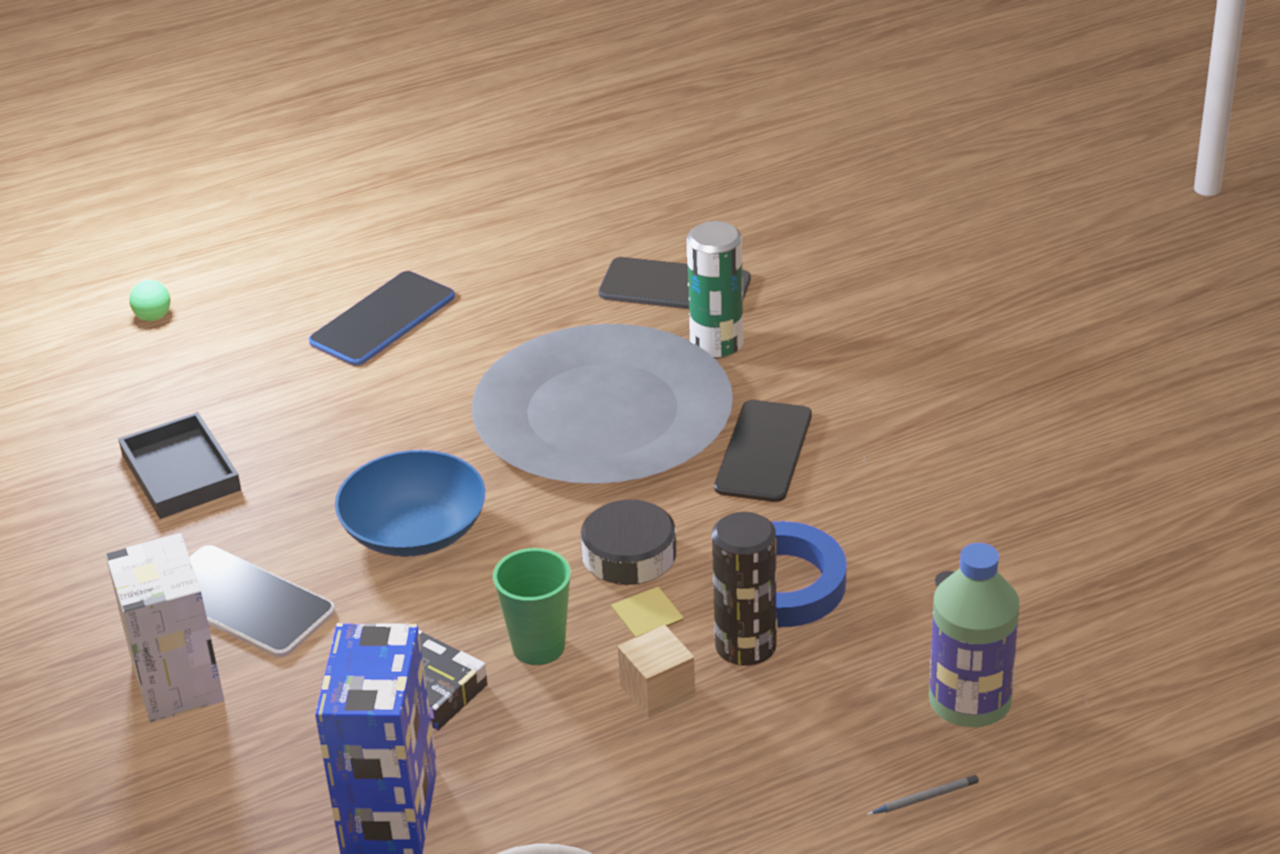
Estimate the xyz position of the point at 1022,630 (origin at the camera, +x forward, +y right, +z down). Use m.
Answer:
(1.993, 0.328, 0.175)

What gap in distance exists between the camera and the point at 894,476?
216.2 cm

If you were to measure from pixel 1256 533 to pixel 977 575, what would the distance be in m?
0.38

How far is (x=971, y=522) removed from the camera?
2.11 m

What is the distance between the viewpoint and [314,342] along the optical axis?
235.5 centimetres

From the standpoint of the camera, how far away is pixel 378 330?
236.6 centimetres

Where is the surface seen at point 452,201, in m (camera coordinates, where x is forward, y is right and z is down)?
(2.568, -0.207, -0.249)

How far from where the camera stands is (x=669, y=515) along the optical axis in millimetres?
2081

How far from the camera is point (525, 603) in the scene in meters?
1.93

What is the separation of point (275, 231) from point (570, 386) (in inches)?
17.65

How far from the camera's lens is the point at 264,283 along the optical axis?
2.46 meters

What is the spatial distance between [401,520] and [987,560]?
581 mm

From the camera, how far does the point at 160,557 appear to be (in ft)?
6.30

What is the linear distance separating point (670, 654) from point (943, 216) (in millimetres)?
777

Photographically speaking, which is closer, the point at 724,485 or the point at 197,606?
the point at 197,606

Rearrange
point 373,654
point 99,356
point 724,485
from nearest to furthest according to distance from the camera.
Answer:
point 373,654 → point 724,485 → point 99,356

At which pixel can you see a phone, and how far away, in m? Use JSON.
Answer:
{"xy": [381, 318], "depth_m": 2.383}

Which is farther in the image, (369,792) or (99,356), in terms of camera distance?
(99,356)

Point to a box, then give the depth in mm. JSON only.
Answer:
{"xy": [165, 627], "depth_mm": 1895}
